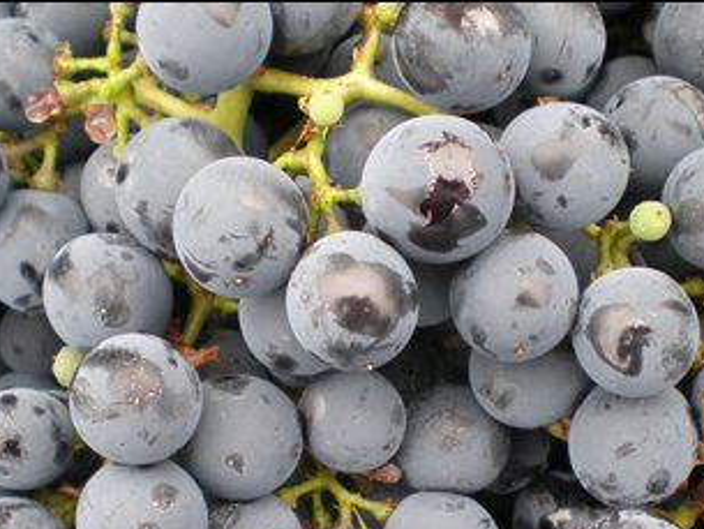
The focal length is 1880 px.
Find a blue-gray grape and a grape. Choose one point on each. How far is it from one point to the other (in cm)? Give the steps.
Blue-gray grape: at (141, 523), depth ≈ 19.3 cm
Grape: at (437, 188), depth ≈ 18.8 cm
Difference in the image plane ≈ 4.5 cm
Depth difference = 19.3 - 18.8 = 0.5 cm
Straight-line distance = √(difference in the image plane² + depth difference²) = √(4.5² + 0.5²) = 4.5 cm
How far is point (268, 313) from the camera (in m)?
0.200
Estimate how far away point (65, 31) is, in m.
0.230
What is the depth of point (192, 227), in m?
0.190
